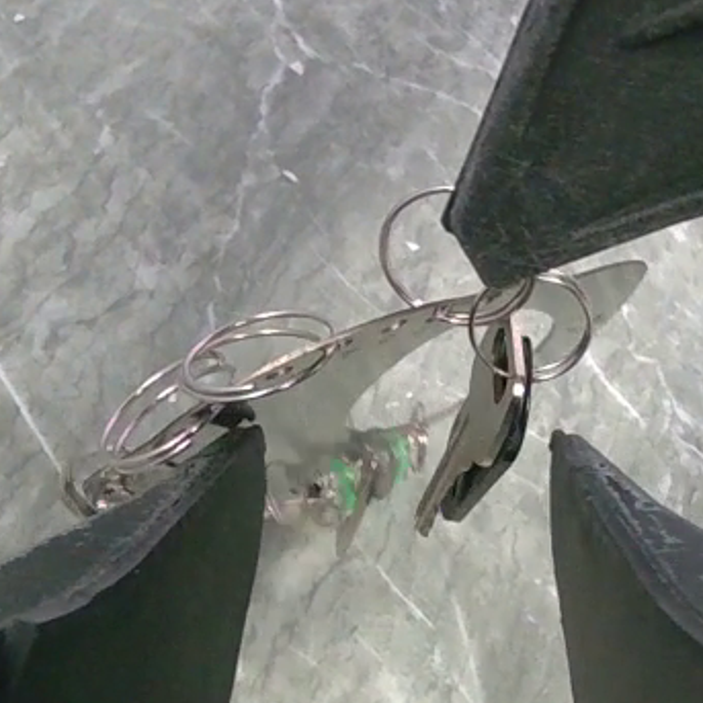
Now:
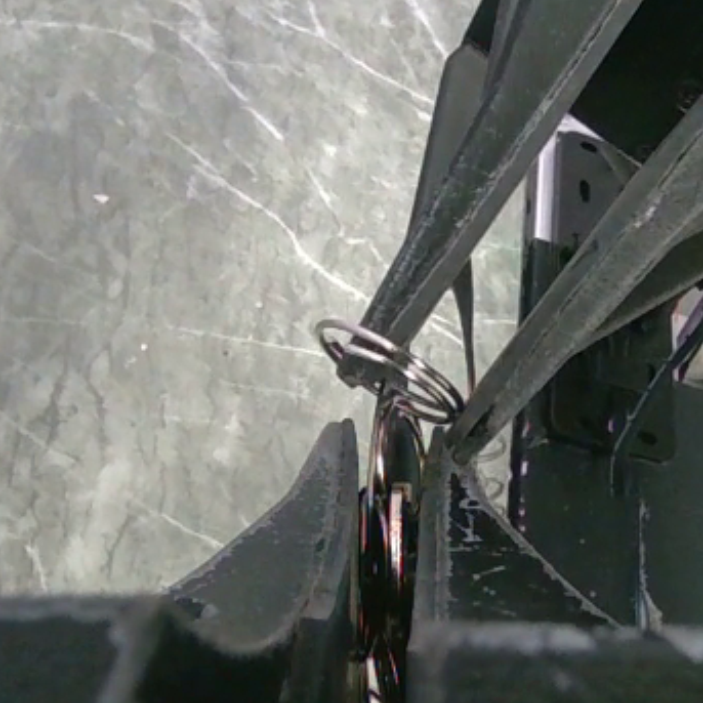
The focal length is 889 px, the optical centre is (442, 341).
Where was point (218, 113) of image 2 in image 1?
hidden
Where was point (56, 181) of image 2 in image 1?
[377, 219]
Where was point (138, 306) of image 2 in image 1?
[415, 354]
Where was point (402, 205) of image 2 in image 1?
[699, 339]
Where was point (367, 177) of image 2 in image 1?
[670, 301]
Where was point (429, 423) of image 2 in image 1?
moved
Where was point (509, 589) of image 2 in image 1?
on the gripper
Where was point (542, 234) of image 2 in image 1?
out of view
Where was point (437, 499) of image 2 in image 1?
on the gripper
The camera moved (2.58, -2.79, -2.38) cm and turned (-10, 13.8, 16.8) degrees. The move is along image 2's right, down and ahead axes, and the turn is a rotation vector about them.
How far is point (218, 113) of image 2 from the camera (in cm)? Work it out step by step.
Same point in image 1: hidden, so can't triangulate
Depth by eye ≈ 45.9 cm
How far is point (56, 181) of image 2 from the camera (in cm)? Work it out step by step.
Same point in image 1: (377, 219)
Lens distortion: small
Without the rotation = (377, 219) rotated by (10, -13.8, -16.8) degrees = (88, 106)
Disparity in y = 106 − 181 = -75 px
Pixels from centre = 106 − 341 = -235 px
Depth = (focal length × move down − pixels from centre × move ahead) / disparity = (889 × (-2.79) − (-235) × (-2.38)) / (-75) = (-2480.31 − 559.3) / (-75) = -3039.61 / (-75) = 40.5 cm
